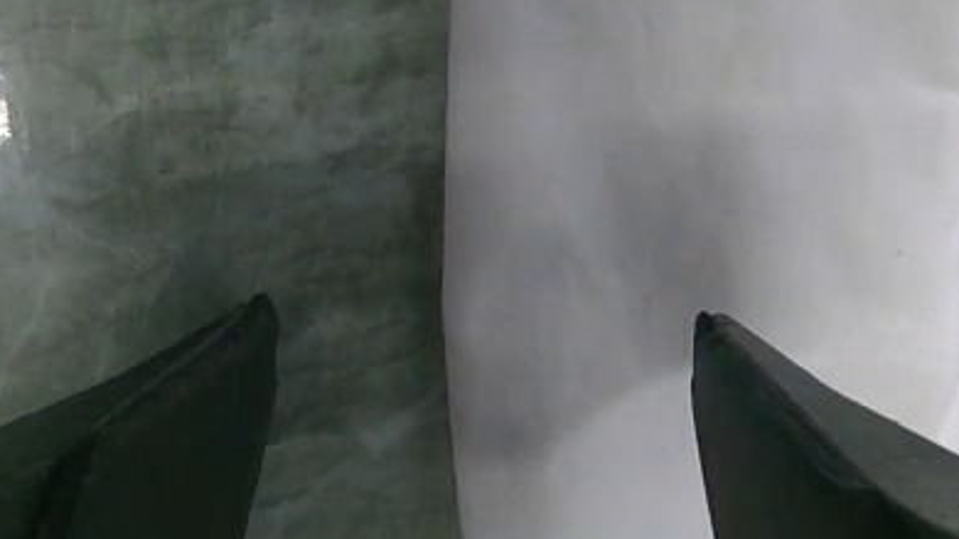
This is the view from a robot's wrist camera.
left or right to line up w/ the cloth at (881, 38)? right
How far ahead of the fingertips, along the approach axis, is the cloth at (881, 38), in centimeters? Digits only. 5.3
